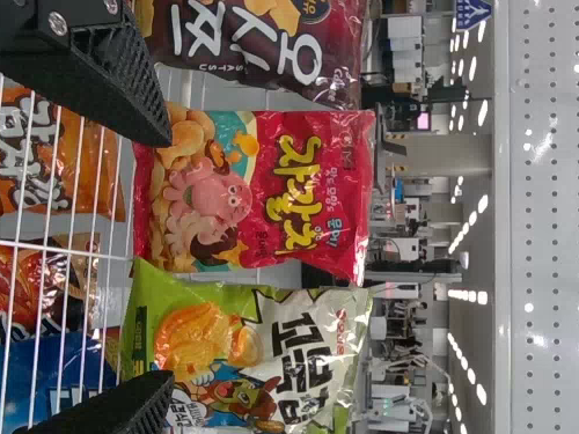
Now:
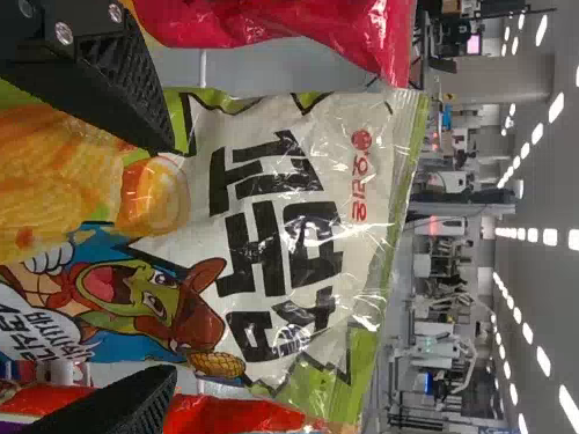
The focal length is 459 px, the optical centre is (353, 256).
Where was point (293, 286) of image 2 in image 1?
[310, 387]
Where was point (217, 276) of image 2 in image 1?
[276, 384]
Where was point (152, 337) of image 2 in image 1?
[234, 413]
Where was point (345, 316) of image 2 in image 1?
[333, 400]
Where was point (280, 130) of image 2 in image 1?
[303, 312]
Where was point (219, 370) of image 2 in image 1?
[271, 430]
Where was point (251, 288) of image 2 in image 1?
[291, 389]
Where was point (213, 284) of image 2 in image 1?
[275, 388]
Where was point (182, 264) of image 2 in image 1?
[262, 379]
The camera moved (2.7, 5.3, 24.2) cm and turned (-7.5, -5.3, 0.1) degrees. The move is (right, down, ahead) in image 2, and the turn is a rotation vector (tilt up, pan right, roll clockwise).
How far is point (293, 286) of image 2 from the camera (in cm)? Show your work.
In image 1: (310, 387)
Lens distortion: small
With the camera's turn undone = (310, 387) rotated by (7.5, 5.3, -0.1) degrees = (353, 324)
Disparity in x = 353 - 293 = 60 px
Pixels from centre = 353 - 353 = 0 px
Depth = (focal length * move right - pixels from centre * move ahead) / disparity = (459 * 2.7 - 0 * 24.2) / 60 = (1239.3 - 0) / 60 = 1239.3 / 60 = 20.7 cm
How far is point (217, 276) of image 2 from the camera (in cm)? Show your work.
In image 1: (276, 384)
Lens distortion: small
With the camera's turn undone = (276, 384) rotated by (7.5, 5.3, -0.1) degrees = (321, 320)
Disparity in x = 321 - 217 = 104 px
Pixels from centre = 321 - 353 = -32 px
Depth = (focal length * move right - pixels from centre * move ahead) / disparity = (459 * 2.7 - (-32) * 24.2) / 104 = (1239.3 - (-774.4)) / 104 = 2013.7 / 104 = 19.4 cm
